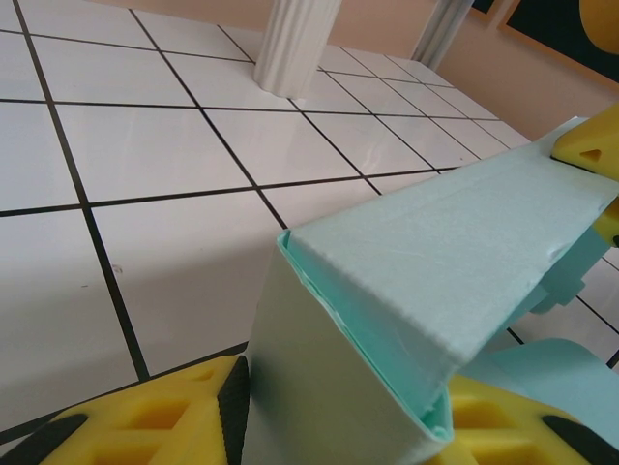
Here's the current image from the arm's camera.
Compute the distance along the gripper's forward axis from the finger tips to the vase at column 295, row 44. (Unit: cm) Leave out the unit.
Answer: 30.6
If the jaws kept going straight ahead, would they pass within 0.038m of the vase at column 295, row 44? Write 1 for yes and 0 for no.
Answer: 0
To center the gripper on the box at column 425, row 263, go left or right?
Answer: right
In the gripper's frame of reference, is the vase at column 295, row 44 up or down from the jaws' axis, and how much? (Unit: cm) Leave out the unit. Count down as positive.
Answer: -7.3
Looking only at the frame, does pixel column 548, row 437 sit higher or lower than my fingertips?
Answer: lower
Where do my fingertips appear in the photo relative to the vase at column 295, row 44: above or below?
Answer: below
